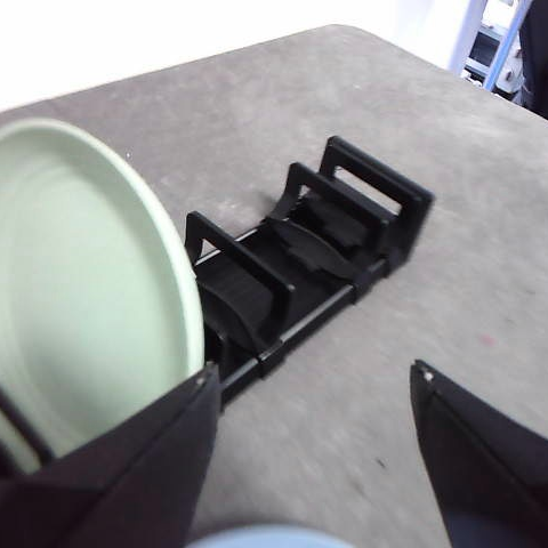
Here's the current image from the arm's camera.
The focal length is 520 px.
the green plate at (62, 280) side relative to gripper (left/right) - left
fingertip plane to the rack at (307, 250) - 33 cm
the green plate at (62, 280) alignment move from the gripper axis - 14 cm to the left, 3 cm down
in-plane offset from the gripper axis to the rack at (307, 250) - 1 cm to the left, 7 cm down
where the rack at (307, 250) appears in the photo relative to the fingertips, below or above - above
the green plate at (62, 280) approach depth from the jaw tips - 16 cm
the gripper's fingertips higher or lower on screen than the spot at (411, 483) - higher
